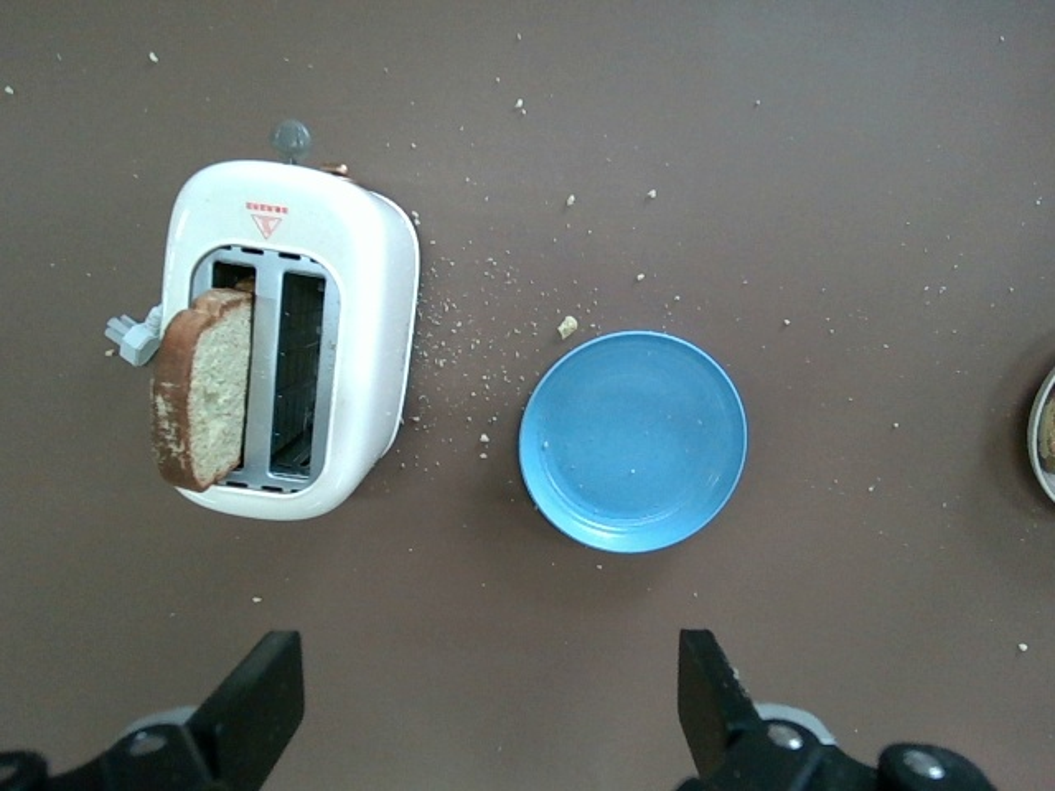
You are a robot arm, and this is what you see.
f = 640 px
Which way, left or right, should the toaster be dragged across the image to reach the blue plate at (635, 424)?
right

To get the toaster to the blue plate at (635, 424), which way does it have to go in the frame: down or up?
down

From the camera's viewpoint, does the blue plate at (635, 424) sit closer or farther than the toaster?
farther

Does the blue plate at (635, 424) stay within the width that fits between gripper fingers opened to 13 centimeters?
no

